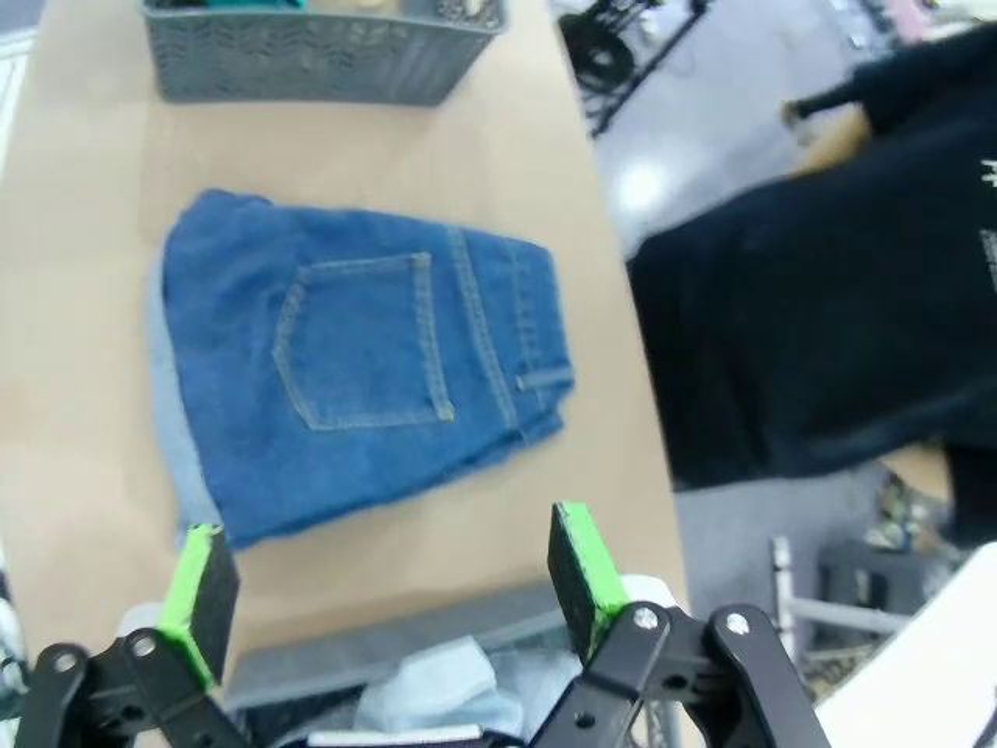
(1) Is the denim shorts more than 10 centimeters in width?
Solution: Yep
